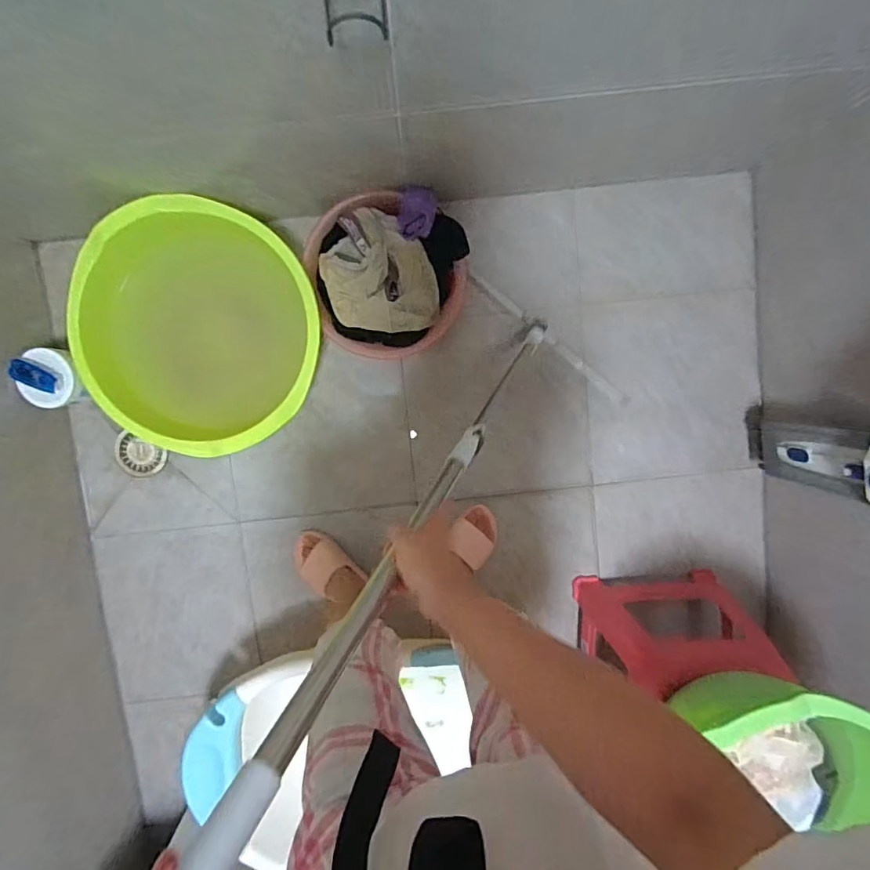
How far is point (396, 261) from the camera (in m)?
0.951
